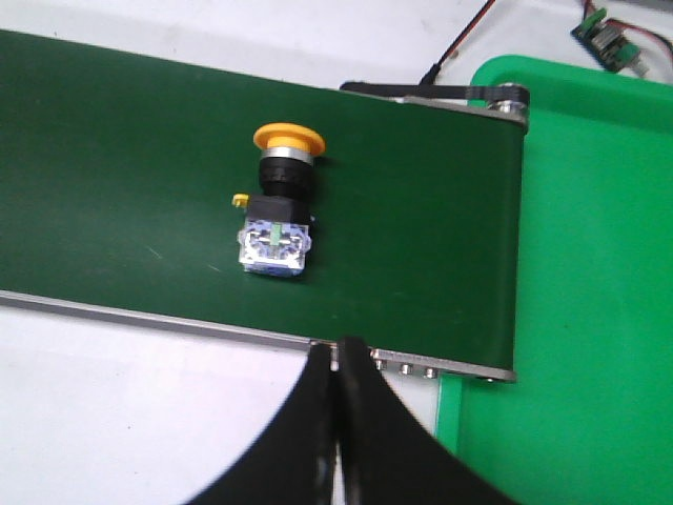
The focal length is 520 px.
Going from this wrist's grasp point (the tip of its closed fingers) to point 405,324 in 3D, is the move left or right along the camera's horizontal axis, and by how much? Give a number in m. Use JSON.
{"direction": "right", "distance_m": 0.036}

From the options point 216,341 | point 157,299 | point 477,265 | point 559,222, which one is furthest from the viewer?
point 559,222

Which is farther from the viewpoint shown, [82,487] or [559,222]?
[559,222]

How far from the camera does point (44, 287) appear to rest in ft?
0.865

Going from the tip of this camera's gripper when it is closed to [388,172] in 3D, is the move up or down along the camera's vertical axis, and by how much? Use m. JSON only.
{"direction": "up", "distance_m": 0.071}

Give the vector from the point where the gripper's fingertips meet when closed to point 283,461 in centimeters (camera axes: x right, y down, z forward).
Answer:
(-1.0, -0.3, -4.7)

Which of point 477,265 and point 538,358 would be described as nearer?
point 477,265

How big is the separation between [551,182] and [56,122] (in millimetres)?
326

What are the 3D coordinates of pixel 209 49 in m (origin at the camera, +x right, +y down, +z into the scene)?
(-0.091, -0.140, 0.383)

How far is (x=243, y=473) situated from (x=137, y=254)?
0.226m

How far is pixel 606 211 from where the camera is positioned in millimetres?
378

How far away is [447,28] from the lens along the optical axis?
16.10 inches

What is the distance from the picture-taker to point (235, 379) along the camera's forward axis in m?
0.325

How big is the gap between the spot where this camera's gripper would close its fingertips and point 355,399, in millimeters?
30

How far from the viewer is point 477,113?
0.314 metres

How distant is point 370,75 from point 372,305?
19.7 cm

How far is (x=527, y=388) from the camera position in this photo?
0.338m

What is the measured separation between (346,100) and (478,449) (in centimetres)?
23.0

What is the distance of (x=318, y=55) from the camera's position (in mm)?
392

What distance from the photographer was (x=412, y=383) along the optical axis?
336 mm

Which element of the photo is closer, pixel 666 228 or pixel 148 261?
pixel 148 261

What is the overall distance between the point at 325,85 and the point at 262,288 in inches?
7.17

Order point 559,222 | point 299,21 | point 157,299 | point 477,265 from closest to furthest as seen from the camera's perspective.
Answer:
point 157,299, point 477,265, point 559,222, point 299,21

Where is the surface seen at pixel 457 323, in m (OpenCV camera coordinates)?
(0.067, 0.045, 0.280)

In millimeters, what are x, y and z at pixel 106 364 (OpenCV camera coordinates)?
(-139, 76, 320)

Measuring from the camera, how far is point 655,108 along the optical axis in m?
0.380

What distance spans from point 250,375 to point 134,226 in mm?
118
